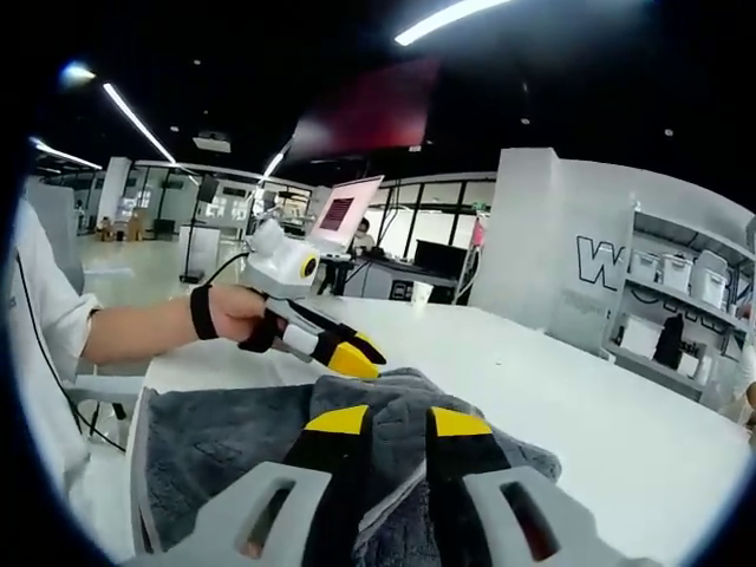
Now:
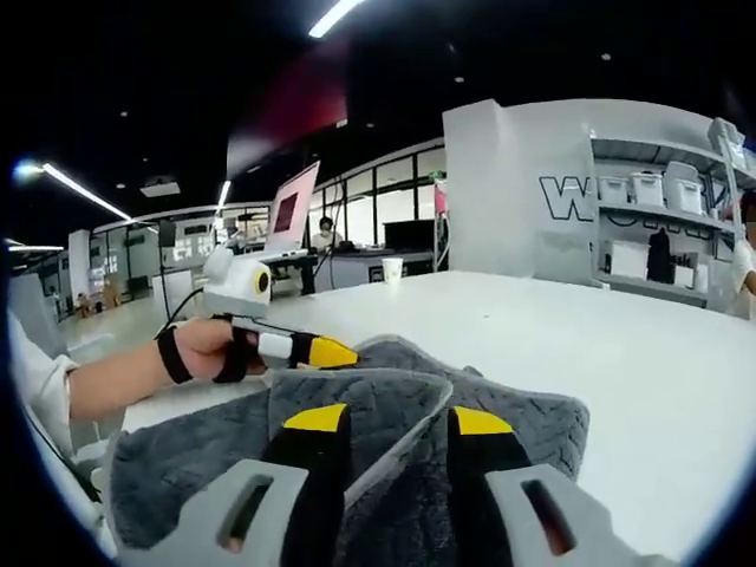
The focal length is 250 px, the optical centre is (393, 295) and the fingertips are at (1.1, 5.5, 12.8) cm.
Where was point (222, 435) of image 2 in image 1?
[260, 417]
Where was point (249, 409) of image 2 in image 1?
[288, 399]
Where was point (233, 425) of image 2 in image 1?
[271, 411]
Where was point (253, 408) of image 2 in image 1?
[291, 399]
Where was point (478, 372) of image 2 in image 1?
[482, 413]
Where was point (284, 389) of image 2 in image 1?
[328, 392]
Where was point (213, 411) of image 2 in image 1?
[251, 393]
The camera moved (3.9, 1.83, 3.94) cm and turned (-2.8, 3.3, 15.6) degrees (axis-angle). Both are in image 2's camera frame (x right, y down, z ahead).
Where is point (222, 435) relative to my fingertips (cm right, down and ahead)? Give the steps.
Match in image 1: (260, 417)
Lens distortion: too large to triangulate
Depth by eye ≈ 14.0 cm
Right of the camera ≈ -13.5 cm
Down from the camera ≈ 11.1 cm
Offset = (right, down, depth) − fingertips = (-13.5, 11.1, 14.0) − (1.1, 5.5, 12.8) = (-14.6, 5.6, 1.2) cm
Would the fingertips close on that exact spot? no
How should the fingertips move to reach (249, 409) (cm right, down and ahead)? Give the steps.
Match in image 1: (288, 399)
Lens distortion: too large to triangulate
Depth by eye ≈ 17.7 cm
Right of the camera ≈ -12.6 cm
Down from the camera ≈ 10.0 cm
Offset = (right, down, depth) − fingertips = (-12.6, 10.0, 17.7) − (1.1, 5.5, 12.8) = (-13.7, 4.5, 4.9) cm
Would the fingertips close on that exact spot? no
